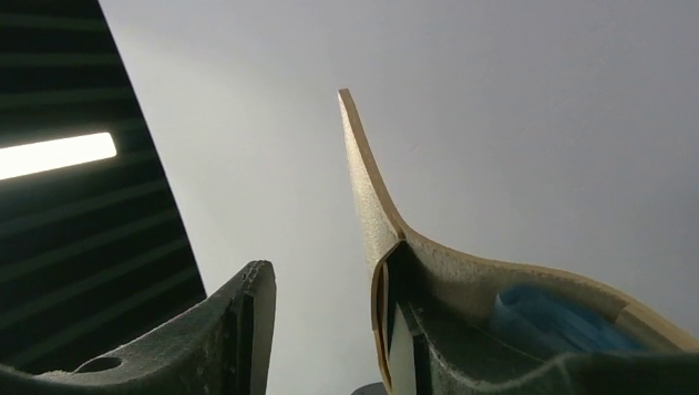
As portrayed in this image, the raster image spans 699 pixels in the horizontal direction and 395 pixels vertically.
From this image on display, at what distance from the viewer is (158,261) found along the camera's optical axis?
7.277ft

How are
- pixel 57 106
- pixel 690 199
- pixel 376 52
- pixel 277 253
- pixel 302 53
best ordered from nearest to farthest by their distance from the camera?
1. pixel 690 199
2. pixel 376 52
3. pixel 302 53
4. pixel 277 253
5. pixel 57 106

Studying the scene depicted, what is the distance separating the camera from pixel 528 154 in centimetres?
60.0

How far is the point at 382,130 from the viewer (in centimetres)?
68.1

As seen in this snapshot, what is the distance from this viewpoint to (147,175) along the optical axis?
2228 millimetres

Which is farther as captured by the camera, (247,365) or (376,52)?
(376,52)

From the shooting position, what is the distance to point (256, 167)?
2.649 ft

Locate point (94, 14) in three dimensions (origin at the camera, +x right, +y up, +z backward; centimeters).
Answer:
(-111.2, 79.6, -208.7)

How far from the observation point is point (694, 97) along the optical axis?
508 millimetres

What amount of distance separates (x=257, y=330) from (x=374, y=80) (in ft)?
1.901

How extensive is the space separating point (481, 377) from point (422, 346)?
0.022m

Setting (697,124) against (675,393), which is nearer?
(675,393)

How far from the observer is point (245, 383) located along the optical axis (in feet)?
0.357

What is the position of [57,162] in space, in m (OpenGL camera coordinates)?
(-1.142, 0.138, -1.852)

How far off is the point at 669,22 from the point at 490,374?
1.880ft

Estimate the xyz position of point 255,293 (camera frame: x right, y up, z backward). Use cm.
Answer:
(-2.4, -2.4, -12.0)

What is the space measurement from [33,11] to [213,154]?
1566 mm

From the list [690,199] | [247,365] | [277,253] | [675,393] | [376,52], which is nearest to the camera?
[675,393]

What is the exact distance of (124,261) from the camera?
2.060 metres

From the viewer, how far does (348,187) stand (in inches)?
28.90

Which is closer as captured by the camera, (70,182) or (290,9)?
(290,9)

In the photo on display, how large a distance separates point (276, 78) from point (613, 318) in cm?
70.0

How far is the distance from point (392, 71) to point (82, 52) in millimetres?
1867
